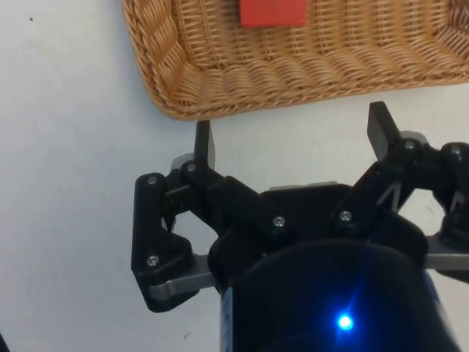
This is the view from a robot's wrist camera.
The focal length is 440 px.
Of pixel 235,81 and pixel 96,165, pixel 96,165 is lower.
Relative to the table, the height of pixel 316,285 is 34.0 centimeters.
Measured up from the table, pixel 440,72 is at 6.4 centimeters.
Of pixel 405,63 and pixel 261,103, pixel 261,103 is higher.
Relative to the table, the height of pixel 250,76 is 3.2 centimeters.
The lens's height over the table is 42.7 centimeters.
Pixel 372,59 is 3.6 centimeters above the table.
